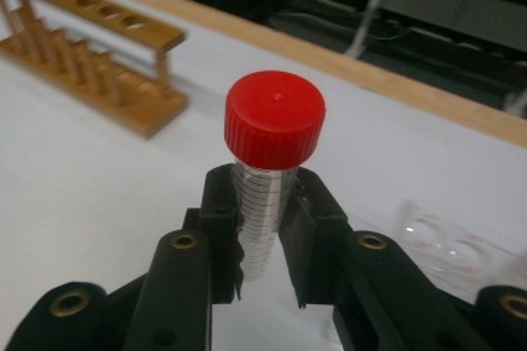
How wide does the hand have to open to take the red cap in millimetres? Digits only.
Answer: 16
